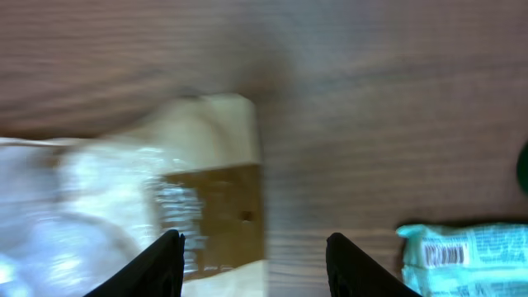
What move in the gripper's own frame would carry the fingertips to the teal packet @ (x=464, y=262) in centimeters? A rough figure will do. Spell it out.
right: thirteen centimetres, then down: seven centimetres, then forward: six centimetres
